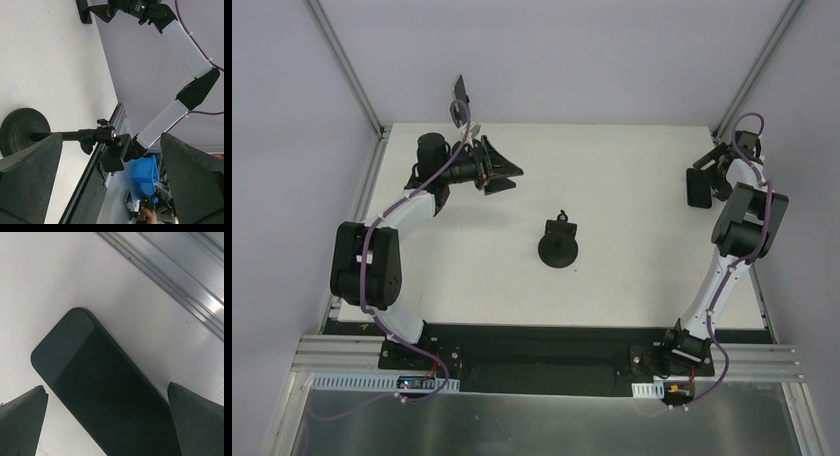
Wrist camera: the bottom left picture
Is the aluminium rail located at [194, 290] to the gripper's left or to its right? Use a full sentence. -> The aluminium rail located at [194, 290] lies to the gripper's right.
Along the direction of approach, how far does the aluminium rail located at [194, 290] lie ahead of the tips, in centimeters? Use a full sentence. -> Projected onto the approach axis, the distance from the fingertips to the aluminium rail located at [194, 290] comes to 4.3 cm.
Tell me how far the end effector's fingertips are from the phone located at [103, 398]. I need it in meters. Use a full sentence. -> From the fingertips, the distance to the phone located at [103, 398] comes to 0.021 m.
